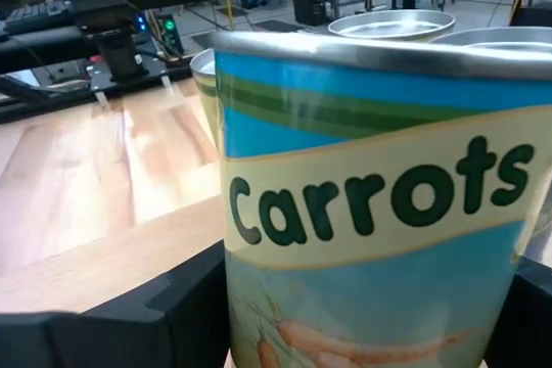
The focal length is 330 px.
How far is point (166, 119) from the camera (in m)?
0.479
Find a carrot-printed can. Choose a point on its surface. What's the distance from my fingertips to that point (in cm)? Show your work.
Where the fingertips would meet: at (352, 242), depth ≈ 10.9 cm
Carrot-printed can: at (391, 138), depth ≈ 5.0 cm
Ahead = object depth − fingertip depth = 5.0 − 10.9 = -5.9 cm
Right of the fingertips ≈ 0.0 cm
Down from the fingertips ≈ -2.6 cm
Distance = √(ahead² + right² + down²) = √((-5.9)² + 0.0² + (-2.6)²) = 6.4 cm
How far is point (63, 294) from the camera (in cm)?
17.5
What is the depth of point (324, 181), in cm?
5.4
